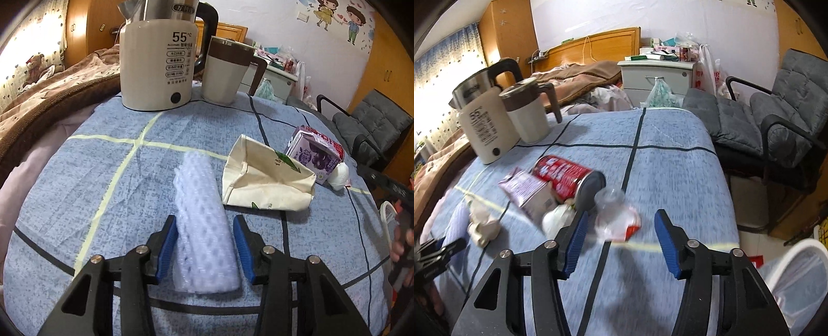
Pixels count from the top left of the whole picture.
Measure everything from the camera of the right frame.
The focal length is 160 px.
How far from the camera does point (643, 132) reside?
0.278 m

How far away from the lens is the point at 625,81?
786mm

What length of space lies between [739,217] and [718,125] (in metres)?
0.523

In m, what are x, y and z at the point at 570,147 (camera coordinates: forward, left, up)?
(0.274, 0.088, 0.047)

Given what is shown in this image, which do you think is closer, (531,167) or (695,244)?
(695,244)

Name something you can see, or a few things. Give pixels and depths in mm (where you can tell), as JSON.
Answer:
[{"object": "red-white wrapper", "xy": [617, 216], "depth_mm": 167}, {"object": "purple carton", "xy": [527, 191], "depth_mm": 139}, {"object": "white wad", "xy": [557, 219], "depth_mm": 131}, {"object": "red can", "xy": [569, 178], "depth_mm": 154}, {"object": "paper bag", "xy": [482, 224]}, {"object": "grey chair", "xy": [776, 121]}]

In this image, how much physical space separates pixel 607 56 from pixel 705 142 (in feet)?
4.034

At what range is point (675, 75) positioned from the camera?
0.636m

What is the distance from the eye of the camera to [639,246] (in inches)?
5.54

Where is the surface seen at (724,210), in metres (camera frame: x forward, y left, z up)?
(0.153, -0.121, -0.042)

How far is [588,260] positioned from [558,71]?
1.539m

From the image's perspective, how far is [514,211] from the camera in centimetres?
18.6

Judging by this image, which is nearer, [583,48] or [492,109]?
[492,109]

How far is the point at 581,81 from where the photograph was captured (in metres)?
0.758

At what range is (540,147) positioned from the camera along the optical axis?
291 millimetres

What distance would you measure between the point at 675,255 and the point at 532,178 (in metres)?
0.153

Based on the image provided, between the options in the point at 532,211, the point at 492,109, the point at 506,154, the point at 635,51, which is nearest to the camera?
the point at 532,211

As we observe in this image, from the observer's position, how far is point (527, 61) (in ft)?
4.479
